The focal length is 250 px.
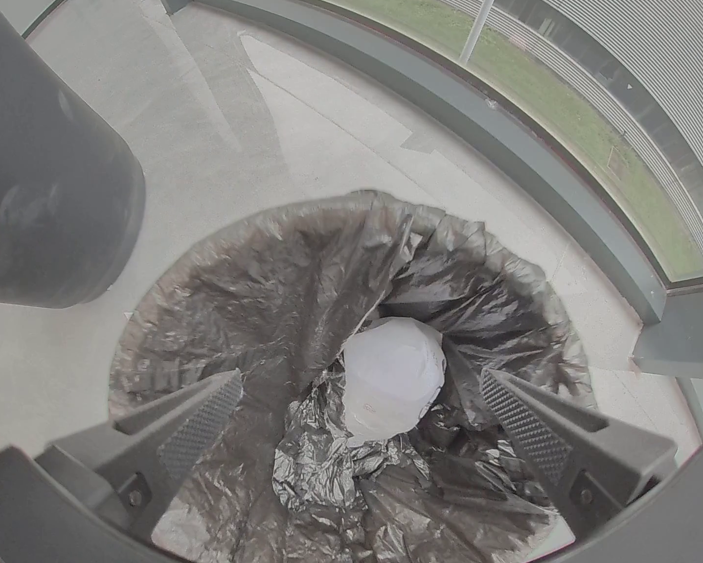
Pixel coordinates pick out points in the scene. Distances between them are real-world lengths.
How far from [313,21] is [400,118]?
0.283m

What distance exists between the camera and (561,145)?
29.0 centimetres

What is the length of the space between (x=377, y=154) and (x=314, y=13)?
357 mm

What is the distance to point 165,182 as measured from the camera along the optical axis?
337mm

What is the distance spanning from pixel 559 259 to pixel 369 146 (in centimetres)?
35.3

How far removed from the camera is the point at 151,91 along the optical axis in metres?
0.349

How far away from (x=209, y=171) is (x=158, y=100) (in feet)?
0.802

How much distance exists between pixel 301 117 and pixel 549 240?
449 mm

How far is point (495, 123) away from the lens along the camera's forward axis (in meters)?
0.304

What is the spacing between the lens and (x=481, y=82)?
0.304 meters

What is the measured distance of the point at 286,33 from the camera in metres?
0.378

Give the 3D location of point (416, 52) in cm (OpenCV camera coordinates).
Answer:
(11.1, -38.7, 31.8)

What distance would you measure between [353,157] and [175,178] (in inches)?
11.49

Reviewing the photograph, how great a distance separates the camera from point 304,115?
356 mm

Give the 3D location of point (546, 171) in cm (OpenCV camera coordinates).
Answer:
(29.6, -15.7, 29.8)

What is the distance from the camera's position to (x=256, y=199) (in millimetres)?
341

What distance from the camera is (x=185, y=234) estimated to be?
334 millimetres

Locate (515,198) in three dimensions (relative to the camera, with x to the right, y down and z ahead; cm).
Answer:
(26.0, -12.5, 34.0)
